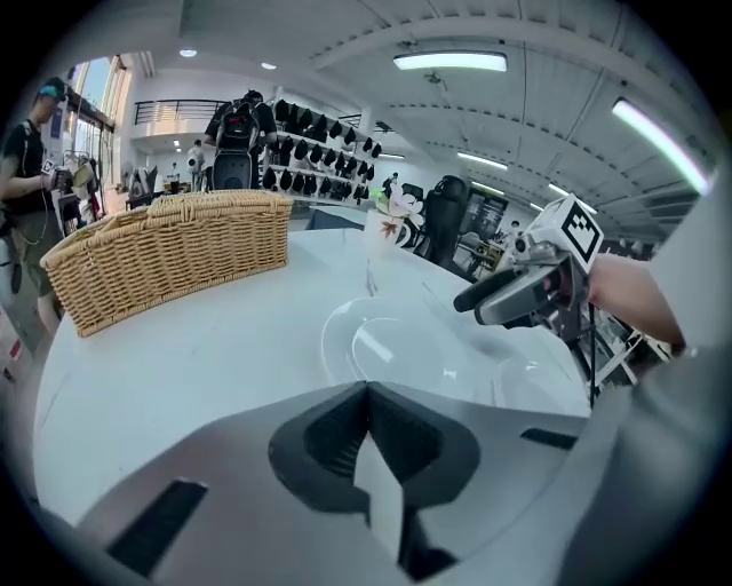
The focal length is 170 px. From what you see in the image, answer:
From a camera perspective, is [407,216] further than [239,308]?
Yes

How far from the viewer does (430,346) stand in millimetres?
183

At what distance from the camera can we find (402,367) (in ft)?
0.493

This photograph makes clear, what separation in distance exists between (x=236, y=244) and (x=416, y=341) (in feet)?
0.797

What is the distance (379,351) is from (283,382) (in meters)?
0.089

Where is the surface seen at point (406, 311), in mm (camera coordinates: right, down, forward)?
(58, 22, 229)

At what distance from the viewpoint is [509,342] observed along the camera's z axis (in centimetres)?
22.3

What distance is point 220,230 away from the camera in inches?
6.03

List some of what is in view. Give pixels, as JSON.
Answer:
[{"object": "wicker basket", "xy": [173, 258]}]

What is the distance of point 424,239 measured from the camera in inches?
54.50

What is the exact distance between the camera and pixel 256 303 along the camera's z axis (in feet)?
0.569

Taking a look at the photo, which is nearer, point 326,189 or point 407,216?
point 407,216

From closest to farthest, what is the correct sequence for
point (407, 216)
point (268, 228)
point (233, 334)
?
point (233, 334) < point (268, 228) < point (407, 216)

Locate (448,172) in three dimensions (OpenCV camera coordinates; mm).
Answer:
(2323, -3366, 3819)

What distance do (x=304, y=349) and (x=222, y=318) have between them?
3.63 inches

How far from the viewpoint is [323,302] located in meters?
0.203

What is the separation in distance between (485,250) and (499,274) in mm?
3838

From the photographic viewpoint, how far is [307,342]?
0.151m
